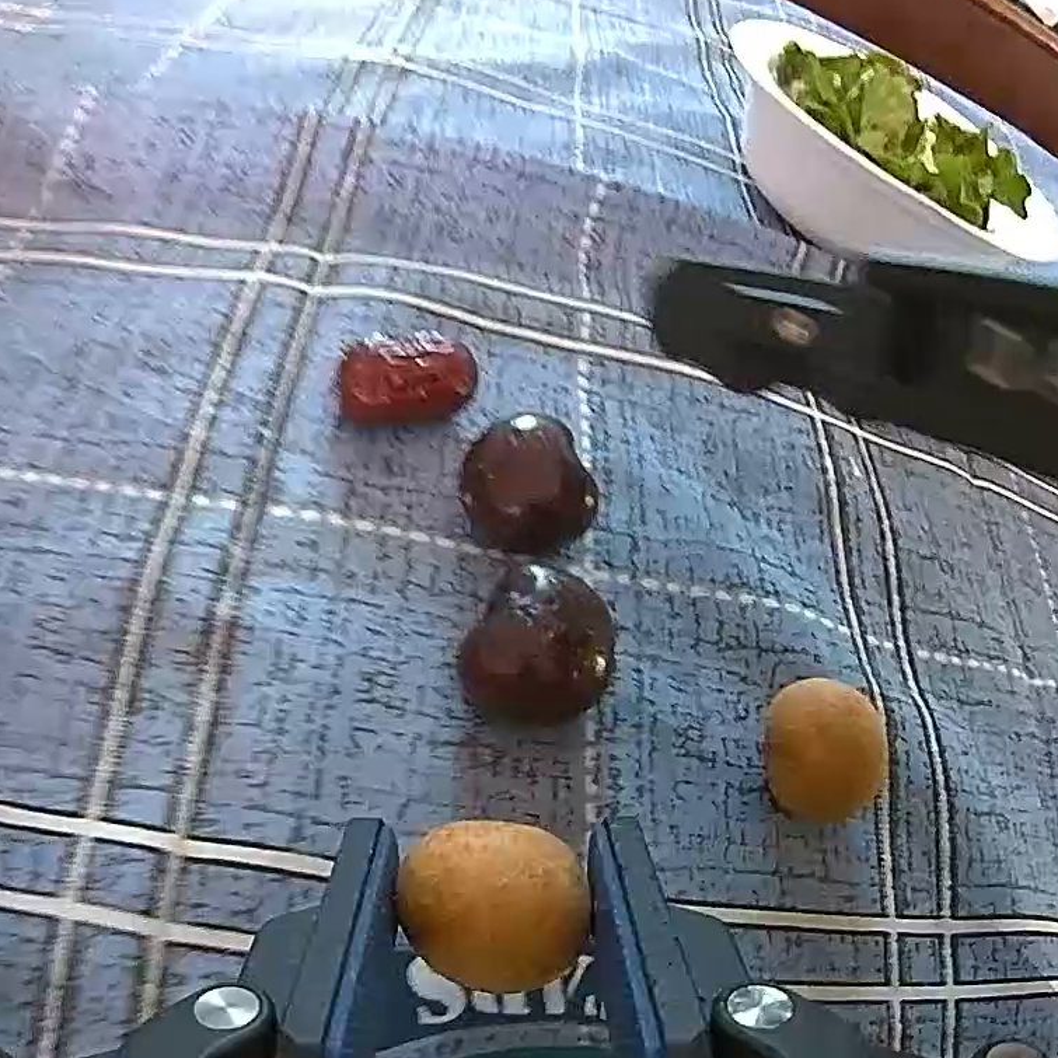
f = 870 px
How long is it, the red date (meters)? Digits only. 0.031
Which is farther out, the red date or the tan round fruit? red date
